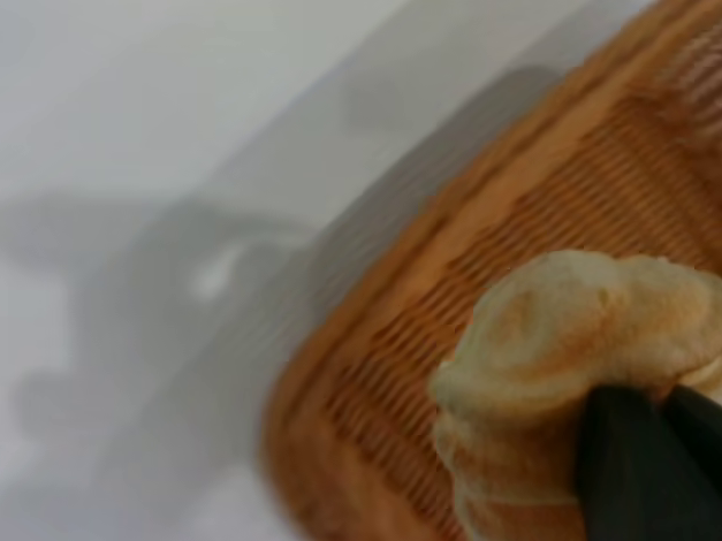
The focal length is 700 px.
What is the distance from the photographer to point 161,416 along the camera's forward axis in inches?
12.29

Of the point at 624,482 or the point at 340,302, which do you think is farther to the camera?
the point at 340,302

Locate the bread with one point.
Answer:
(559, 327)

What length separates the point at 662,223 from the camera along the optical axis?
1.196 ft

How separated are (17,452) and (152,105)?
157mm

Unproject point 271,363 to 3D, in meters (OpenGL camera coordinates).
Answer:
(-0.042, -0.043, -0.326)

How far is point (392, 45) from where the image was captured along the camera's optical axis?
1.122ft

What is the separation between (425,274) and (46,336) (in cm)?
16.4

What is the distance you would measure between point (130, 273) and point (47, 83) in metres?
0.086

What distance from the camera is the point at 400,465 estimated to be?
328mm

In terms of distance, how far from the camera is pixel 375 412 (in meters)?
0.324

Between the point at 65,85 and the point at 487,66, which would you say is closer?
the point at 65,85

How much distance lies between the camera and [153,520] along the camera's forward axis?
311mm

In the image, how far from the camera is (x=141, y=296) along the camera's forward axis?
310 mm

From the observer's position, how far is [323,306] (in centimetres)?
33.3

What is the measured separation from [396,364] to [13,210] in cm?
17.6

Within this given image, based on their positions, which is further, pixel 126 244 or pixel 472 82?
pixel 472 82

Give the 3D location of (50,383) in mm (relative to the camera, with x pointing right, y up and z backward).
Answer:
(-130, -48, -299)
